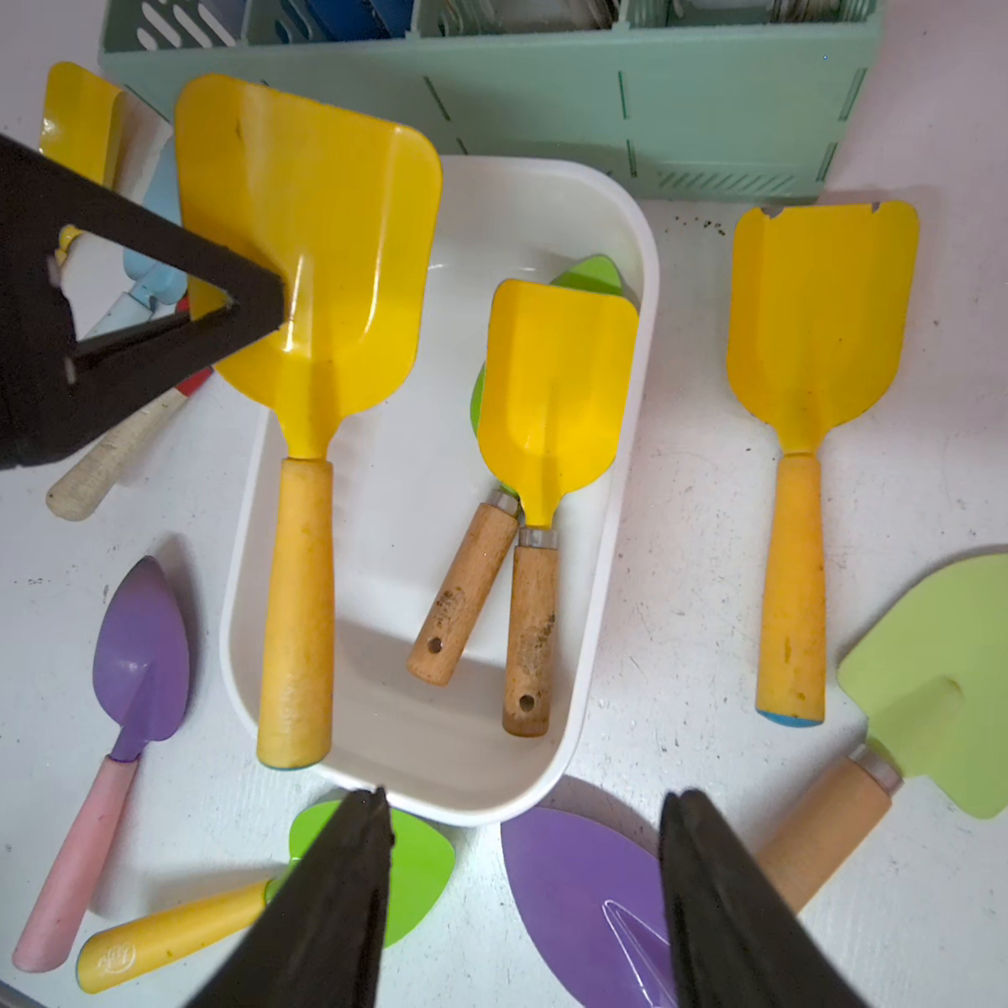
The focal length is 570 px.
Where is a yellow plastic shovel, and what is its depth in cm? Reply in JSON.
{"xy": [824, 264], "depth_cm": 24.9}
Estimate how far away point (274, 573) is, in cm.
19.5
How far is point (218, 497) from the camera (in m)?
0.332
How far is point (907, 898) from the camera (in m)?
0.235
